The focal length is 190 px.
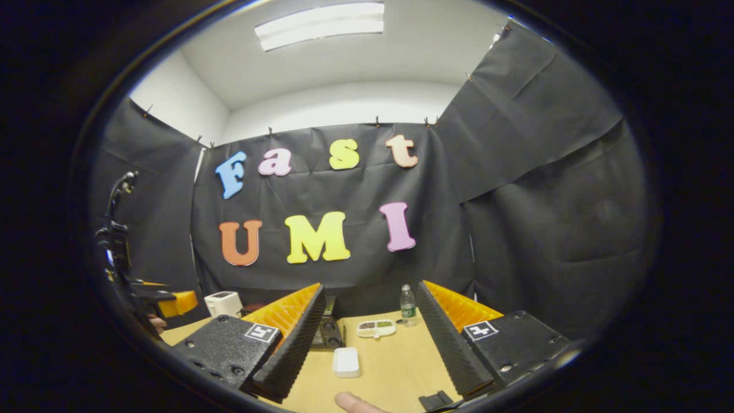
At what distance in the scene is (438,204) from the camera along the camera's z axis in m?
1.102

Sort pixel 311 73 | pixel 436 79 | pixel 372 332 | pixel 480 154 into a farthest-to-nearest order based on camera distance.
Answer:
pixel 436 79 → pixel 311 73 → pixel 480 154 → pixel 372 332

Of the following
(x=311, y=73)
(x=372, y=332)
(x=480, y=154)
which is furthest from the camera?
(x=311, y=73)

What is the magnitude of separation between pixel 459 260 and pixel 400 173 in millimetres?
723

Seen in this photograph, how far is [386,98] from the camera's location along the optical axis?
1.741 meters

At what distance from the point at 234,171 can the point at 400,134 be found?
1232 mm

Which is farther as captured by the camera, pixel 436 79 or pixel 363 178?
pixel 436 79

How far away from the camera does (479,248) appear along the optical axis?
91.0 cm

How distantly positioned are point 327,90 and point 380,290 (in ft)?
7.663

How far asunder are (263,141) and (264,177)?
1.126 feet

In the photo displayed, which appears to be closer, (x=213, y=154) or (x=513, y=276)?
(x=513, y=276)

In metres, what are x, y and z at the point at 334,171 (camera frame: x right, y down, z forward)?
(-0.201, -0.250, 1.150)

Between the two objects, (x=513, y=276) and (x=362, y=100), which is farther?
(x=362, y=100)

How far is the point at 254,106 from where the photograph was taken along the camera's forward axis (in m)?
1.693

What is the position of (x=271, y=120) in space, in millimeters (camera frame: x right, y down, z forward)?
(-1018, -1049, 1616)

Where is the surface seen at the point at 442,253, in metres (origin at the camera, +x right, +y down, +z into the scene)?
(0.444, 0.313, 1.011)

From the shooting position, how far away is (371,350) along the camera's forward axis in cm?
46.1

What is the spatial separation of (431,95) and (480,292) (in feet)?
7.789

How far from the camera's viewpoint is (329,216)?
41.67 inches

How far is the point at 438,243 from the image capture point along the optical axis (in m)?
1.033

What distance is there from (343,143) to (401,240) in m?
0.816

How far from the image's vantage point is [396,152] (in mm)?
1214

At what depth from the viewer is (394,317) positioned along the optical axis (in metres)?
0.762
